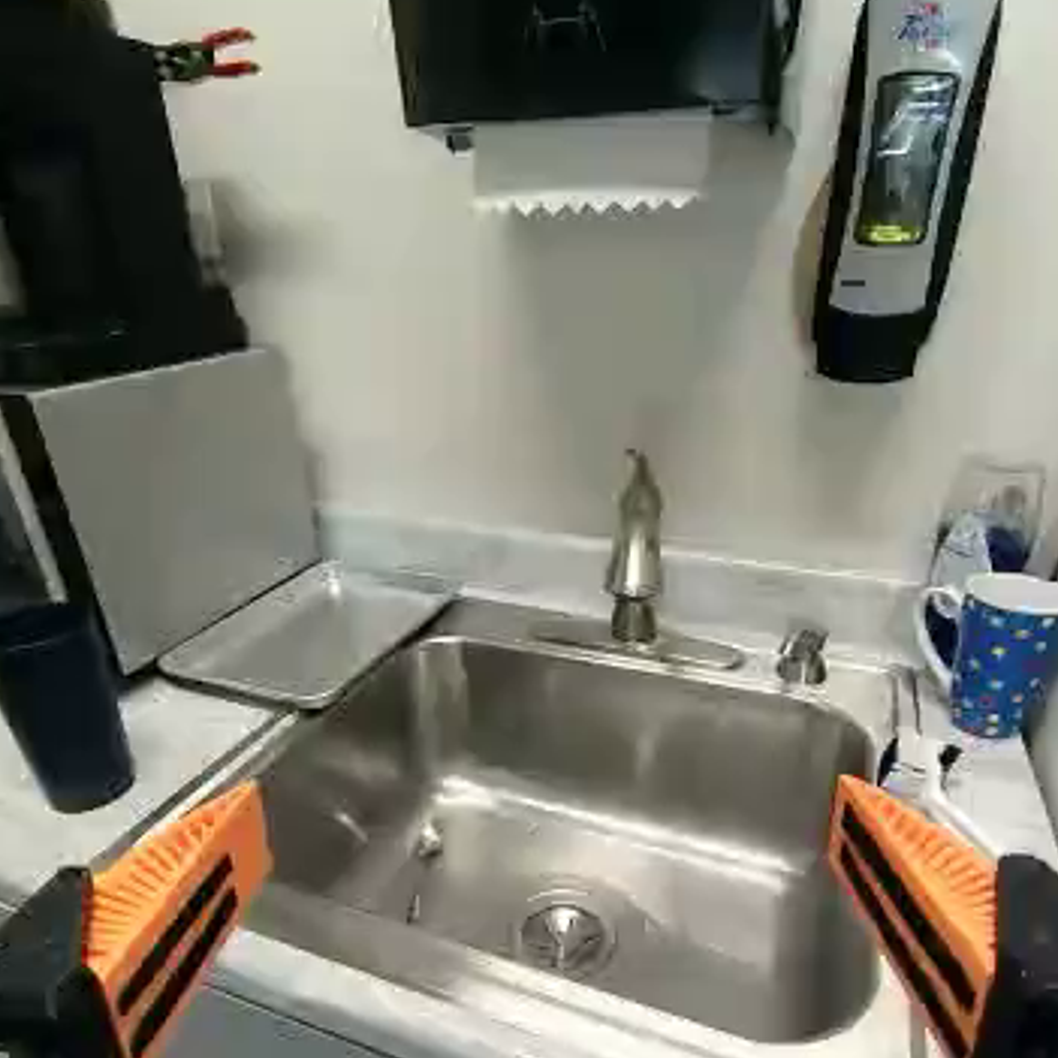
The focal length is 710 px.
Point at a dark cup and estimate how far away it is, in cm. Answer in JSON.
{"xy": [43, 652], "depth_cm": 53.3}
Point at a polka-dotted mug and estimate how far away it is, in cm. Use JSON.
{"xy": [1014, 619], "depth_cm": 61.0}
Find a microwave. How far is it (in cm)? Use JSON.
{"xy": [143, 498], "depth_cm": 72.6}
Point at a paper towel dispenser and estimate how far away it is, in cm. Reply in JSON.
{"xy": [547, 1], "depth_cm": 49.9}
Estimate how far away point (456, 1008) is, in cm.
44.9
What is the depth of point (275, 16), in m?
0.758
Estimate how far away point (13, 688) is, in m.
0.538
